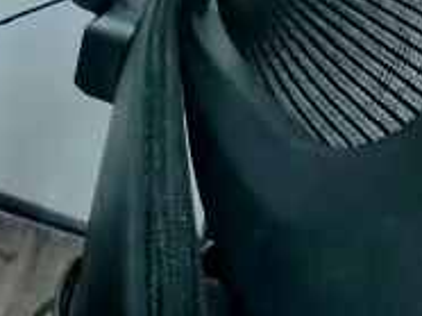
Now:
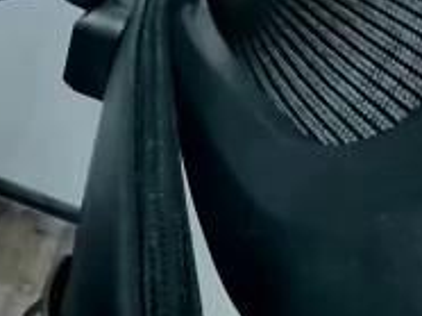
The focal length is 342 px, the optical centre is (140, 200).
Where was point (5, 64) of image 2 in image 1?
[54, 96]
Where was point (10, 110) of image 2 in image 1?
[56, 141]
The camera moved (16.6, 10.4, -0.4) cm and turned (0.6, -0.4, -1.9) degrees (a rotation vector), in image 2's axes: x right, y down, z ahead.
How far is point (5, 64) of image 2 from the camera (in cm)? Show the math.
Match in image 1: (54, 96)
Lens distortion: too large to triangulate
Depth ~ 90.1 cm
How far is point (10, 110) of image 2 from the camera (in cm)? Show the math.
Match in image 1: (56, 141)
Lens distortion: too large to triangulate
Depth ~ 100.7 cm
